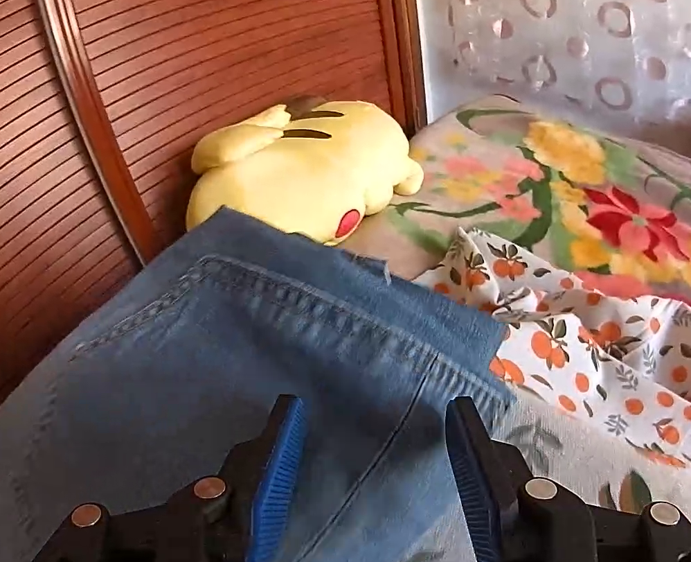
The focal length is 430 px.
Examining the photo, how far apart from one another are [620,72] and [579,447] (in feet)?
5.395

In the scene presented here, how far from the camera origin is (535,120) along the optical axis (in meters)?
0.883

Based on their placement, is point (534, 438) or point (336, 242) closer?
point (534, 438)

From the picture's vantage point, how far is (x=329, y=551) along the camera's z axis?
105 millimetres

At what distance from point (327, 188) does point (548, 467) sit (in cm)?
44.7

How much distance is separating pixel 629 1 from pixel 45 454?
1.766m

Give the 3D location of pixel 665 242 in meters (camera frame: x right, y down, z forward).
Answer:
(0.534, -0.072, 0.576)

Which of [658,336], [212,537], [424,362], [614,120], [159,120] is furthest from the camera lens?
[614,120]

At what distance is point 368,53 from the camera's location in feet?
2.720

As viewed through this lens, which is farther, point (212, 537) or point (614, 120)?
point (614, 120)

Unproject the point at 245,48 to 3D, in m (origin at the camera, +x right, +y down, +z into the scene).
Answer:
(-0.168, -0.377, 0.615)

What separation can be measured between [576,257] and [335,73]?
0.561 meters

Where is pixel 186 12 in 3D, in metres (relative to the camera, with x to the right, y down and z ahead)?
(-0.240, -0.396, 0.512)

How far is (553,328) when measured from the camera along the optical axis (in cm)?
34.1

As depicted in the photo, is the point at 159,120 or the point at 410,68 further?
the point at 410,68

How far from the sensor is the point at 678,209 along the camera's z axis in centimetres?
62.8

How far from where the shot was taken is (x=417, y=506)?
11.3 cm

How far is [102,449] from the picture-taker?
123 mm

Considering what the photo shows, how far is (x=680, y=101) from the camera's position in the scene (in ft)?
3.621

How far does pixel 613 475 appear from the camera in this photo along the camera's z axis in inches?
5.00

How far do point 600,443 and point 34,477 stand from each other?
0.716 ft

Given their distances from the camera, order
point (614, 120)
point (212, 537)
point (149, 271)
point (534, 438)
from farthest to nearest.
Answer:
point (614, 120), point (149, 271), point (534, 438), point (212, 537)

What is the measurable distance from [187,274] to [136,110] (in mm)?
477
